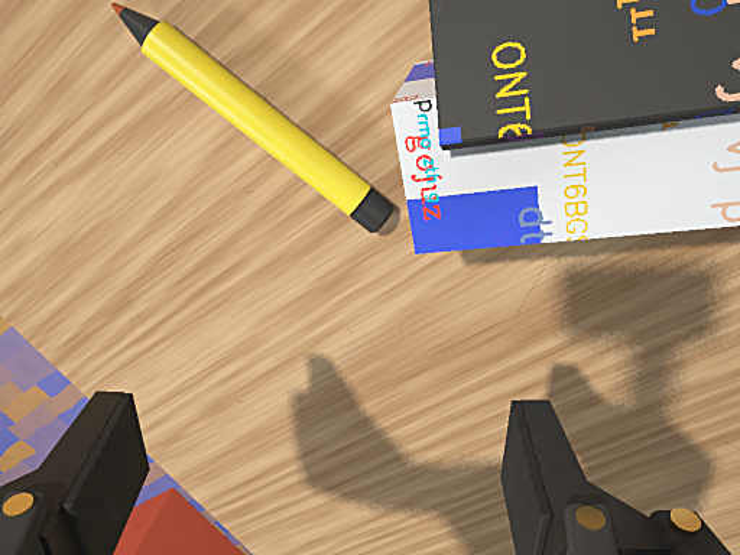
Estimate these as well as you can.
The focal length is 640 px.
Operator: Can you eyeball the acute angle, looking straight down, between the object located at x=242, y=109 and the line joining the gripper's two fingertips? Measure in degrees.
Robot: Around 38°
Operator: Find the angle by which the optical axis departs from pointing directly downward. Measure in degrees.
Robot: Around 30°
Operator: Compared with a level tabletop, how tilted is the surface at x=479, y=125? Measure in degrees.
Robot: Around 30°
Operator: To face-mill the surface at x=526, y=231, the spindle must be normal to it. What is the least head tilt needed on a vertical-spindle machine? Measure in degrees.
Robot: Around 0°
